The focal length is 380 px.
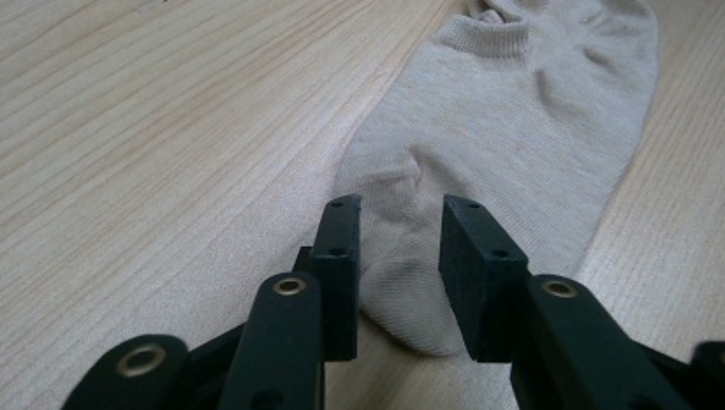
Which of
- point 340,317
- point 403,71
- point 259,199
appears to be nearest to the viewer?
point 340,317

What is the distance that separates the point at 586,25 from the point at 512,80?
47 millimetres

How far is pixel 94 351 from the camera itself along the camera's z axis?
100 millimetres

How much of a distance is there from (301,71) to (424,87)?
48mm

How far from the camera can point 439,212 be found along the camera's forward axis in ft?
0.341

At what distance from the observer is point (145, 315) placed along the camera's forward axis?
0.105 meters

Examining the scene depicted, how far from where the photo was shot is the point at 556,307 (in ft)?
0.205

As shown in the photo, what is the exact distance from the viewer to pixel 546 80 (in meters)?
0.142

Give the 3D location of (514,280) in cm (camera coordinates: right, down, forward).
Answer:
(2.8, 1.4, 7.1)

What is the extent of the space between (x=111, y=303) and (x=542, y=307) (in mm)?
109

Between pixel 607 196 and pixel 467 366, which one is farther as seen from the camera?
pixel 607 196

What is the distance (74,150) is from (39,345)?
6.2 centimetres

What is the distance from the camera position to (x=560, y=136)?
0.135m

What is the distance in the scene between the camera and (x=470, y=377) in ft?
0.334

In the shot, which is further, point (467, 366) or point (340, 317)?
point (467, 366)

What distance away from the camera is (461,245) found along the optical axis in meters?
0.081

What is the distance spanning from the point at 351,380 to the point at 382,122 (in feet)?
0.262

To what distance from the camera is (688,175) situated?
5.35 inches

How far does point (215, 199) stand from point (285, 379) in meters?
0.084

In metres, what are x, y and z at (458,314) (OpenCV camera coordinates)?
(0.021, 0.024, 0.083)

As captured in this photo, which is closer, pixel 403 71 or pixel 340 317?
pixel 340 317

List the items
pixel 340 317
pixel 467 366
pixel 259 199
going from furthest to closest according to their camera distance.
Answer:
pixel 259 199
pixel 467 366
pixel 340 317

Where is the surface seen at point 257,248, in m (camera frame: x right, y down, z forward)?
(-0.032, 0.013, 0.115)
